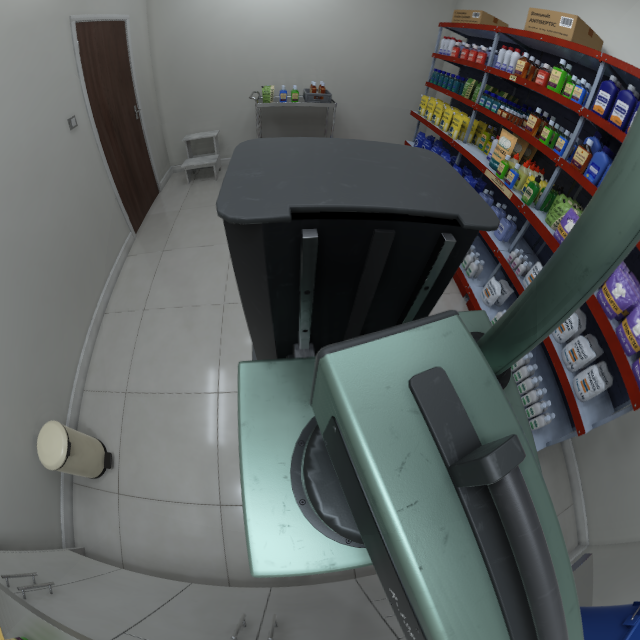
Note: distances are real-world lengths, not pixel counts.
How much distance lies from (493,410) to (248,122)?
338.2 cm

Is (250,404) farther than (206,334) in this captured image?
No

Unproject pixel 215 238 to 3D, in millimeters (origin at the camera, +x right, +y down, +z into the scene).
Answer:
(-854, -666, 2084)

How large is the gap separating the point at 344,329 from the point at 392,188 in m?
0.155

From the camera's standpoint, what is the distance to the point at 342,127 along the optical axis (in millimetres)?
2667

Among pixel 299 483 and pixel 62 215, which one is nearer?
pixel 299 483

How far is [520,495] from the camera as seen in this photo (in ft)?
0.228

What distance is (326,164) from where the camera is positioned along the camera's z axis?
220mm

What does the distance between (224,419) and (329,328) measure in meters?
1.251

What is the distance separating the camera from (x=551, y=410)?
1249mm

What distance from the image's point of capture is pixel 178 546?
904mm

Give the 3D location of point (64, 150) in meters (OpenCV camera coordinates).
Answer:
(-1.571, -1.042, 0.939)

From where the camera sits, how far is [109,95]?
118.7cm

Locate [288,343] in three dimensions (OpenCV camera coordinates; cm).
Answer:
(-3.6, 2.7, 31.1)

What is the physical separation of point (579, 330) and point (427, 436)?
1.609 meters

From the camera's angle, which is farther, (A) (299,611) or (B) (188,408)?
(B) (188,408)

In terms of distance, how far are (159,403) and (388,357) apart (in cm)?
157.2

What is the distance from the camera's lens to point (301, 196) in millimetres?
185

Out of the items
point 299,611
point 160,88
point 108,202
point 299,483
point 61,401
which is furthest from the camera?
point 160,88

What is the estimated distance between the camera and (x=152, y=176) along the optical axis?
2.278 metres

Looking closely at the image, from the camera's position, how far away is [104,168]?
1.425m

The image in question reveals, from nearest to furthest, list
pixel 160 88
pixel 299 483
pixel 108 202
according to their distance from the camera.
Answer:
pixel 299 483 → pixel 108 202 → pixel 160 88

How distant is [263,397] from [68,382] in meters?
1.723
